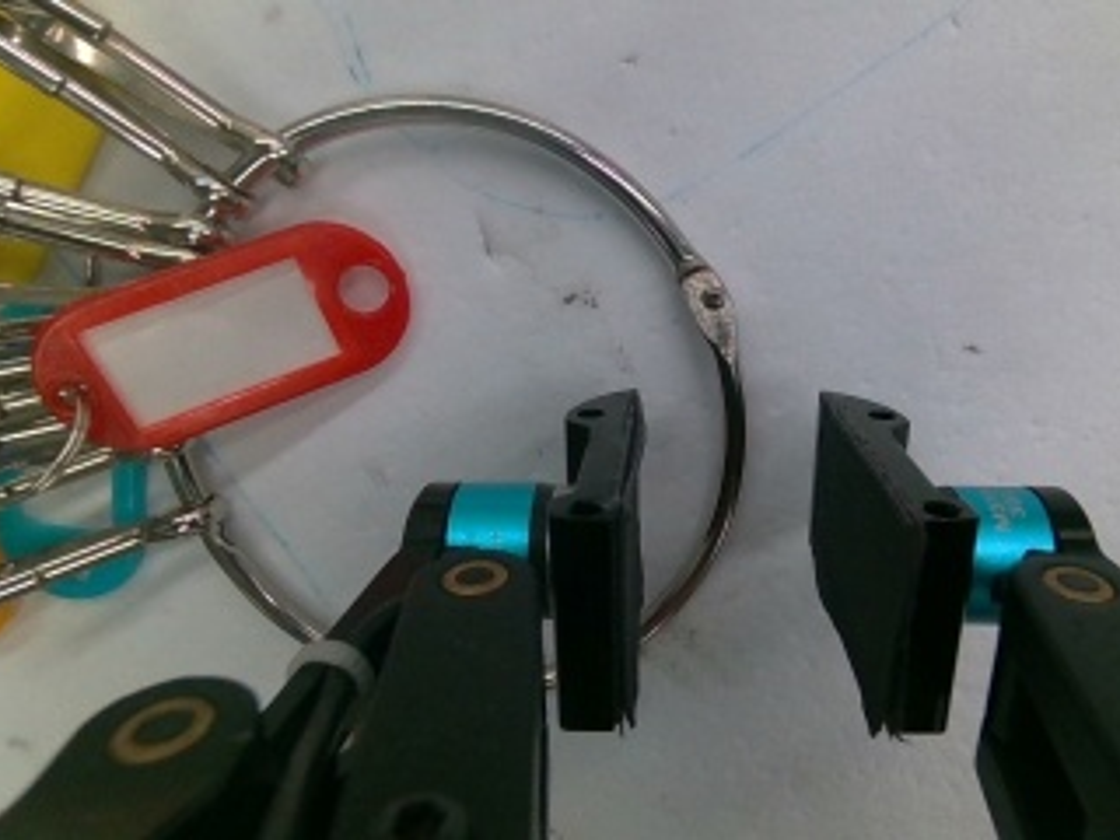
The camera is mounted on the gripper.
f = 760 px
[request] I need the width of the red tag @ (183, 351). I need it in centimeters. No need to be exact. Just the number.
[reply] 2
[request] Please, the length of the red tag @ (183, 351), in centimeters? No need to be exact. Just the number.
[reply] 5
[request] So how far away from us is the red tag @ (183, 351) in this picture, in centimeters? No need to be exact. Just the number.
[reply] 10
